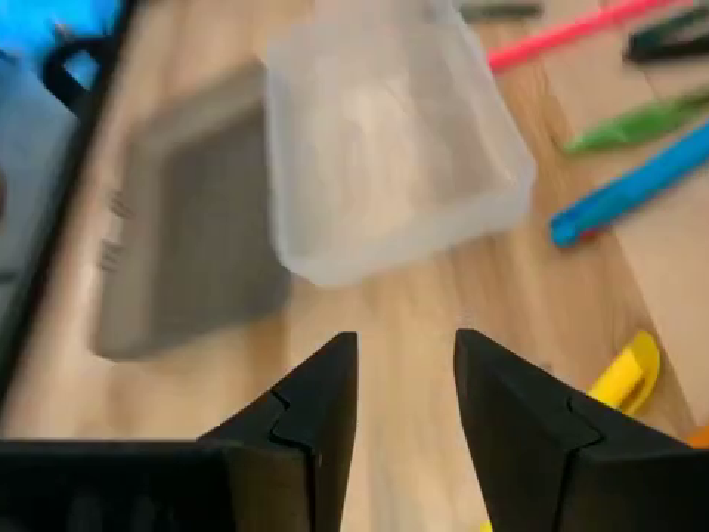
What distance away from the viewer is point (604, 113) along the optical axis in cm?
25.4

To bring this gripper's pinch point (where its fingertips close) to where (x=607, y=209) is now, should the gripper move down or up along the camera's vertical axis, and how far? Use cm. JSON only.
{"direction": "up", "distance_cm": 4.6}

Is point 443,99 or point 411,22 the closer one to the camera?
point 443,99

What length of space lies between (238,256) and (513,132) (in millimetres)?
182

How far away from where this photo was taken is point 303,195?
297 mm

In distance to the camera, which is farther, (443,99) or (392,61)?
(392,61)

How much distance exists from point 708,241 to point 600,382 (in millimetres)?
80

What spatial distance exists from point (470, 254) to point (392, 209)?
0.056m

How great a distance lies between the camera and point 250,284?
295mm

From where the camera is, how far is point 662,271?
8.02 inches

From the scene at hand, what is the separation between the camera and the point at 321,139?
12.98 inches

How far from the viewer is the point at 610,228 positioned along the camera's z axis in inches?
8.76

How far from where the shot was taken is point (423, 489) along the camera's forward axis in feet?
0.662

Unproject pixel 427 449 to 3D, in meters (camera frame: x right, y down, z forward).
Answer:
(0.032, 0.081, 0.209)

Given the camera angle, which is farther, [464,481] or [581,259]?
[581,259]

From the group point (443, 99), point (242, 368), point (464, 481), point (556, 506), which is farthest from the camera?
point (443, 99)

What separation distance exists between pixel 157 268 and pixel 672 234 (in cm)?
31.1

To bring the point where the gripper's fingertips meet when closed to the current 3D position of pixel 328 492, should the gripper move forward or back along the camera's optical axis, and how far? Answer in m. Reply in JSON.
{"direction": "back", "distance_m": 0.039}

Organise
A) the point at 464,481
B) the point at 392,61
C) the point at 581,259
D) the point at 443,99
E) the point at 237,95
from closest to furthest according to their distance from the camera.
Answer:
1. the point at 464,481
2. the point at 581,259
3. the point at 443,99
4. the point at 392,61
5. the point at 237,95

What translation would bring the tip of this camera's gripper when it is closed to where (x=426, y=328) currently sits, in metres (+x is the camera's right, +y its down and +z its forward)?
(0.023, 0.011, 0.128)

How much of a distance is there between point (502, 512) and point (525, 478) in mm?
13

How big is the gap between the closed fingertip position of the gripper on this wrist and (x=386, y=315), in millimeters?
142

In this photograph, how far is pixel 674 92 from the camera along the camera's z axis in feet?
0.796

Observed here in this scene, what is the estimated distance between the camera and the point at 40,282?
1.281 feet

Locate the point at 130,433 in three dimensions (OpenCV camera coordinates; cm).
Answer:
(-13.3, 10.0, 28.4)

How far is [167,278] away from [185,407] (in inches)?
3.76

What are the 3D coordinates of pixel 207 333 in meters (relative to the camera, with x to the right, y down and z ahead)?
(-0.089, 0.041, 0.291)
